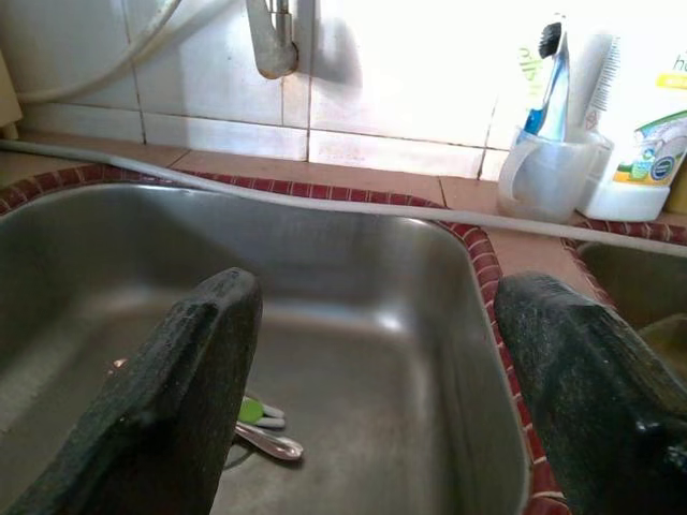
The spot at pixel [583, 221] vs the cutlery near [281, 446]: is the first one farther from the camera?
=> Yes
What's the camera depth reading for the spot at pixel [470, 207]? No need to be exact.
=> About 42 cm from the camera.
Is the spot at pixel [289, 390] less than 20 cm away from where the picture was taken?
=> No
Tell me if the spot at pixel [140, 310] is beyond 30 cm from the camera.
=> Yes
